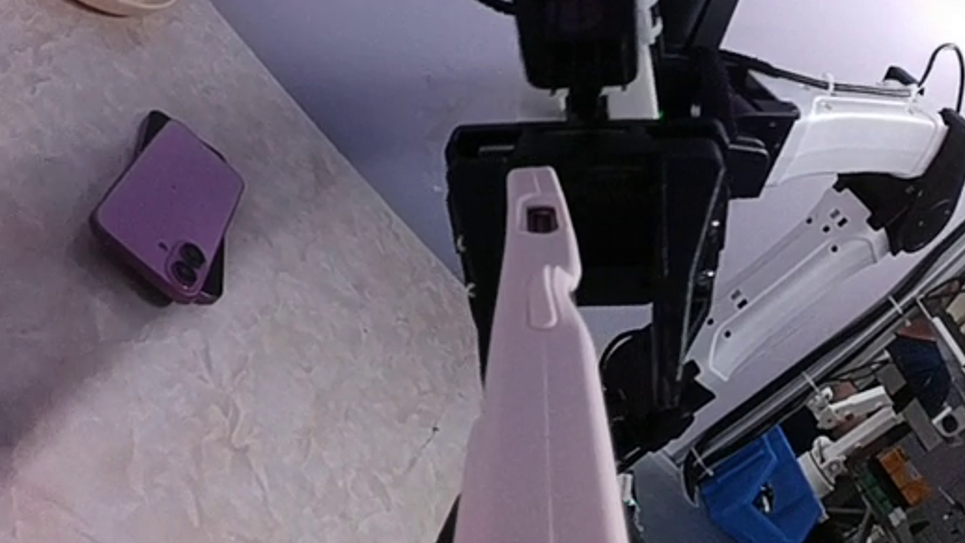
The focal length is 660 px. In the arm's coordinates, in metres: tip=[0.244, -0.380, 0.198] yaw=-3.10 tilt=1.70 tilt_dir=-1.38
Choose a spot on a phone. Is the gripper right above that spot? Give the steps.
Phone: at (163, 219)
Going straight down, the gripper lands: below the picture
Gap right in the picture ≈ -0.117 m
Gap up in the picture ≈ 0.229 m
Picture right, in the arm's axes = (cos(yaw), sin(yaw)) = (cos(-3.10), sin(-3.10)) = (-0.999, -0.042)
Picture up, in the arm's axes = (-sin(yaw), cos(yaw)) = (0.042, -0.999)
Move = gap right * picture right + gap up * picture up = -0.117 * (-0.999, -0.042) + 0.229 * (0.042, -0.999) = (0.127, -0.224) m
Goal = tip + move = (0.244, -0.380) + (0.127, -0.224) = (0.371, -0.604) m
Distance to move = sqrt(0.127^2 + (-0.224)^2) = 0.257 m
Lined up (within 0.02 m)? 0.257 >= 0.02, so no
